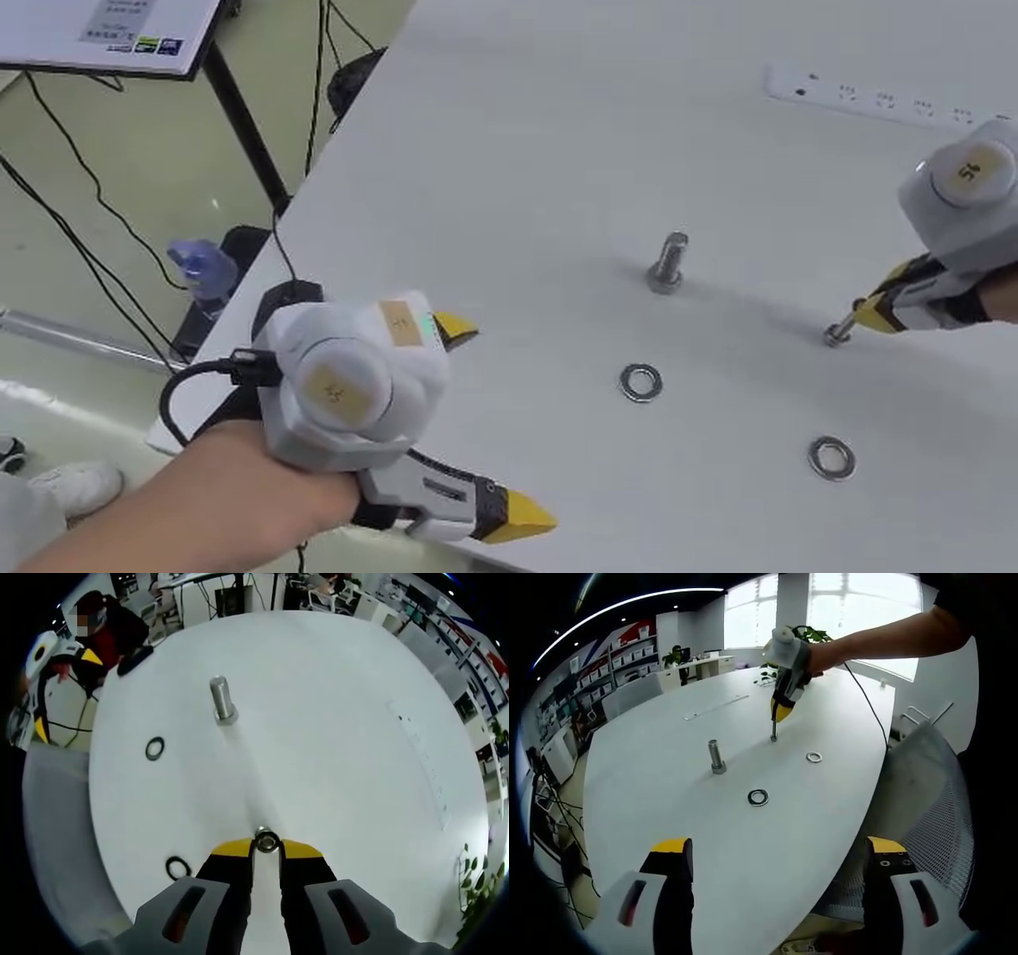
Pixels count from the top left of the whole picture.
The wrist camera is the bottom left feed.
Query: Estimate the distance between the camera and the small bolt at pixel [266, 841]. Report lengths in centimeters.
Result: 12.6
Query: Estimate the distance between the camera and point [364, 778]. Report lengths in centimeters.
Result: 19.8
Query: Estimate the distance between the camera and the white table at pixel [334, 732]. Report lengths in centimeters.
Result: 21.8
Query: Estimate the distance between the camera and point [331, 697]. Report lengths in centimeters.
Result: 23.9
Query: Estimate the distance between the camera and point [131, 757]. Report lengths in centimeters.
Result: 19.7
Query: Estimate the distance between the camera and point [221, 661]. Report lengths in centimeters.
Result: 26.0
